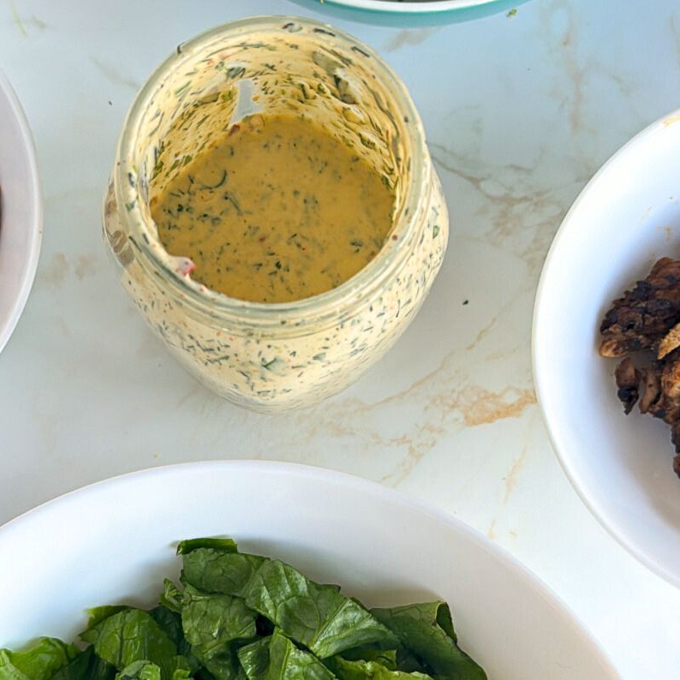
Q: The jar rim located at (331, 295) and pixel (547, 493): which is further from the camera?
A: pixel (547, 493)
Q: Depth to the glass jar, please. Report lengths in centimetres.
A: 51.3 cm
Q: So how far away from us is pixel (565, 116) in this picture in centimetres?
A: 57.3 cm
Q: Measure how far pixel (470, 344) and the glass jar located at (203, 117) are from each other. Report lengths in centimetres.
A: 11.4 cm
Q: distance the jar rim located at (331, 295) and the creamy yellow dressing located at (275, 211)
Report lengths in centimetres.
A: 6.9 cm
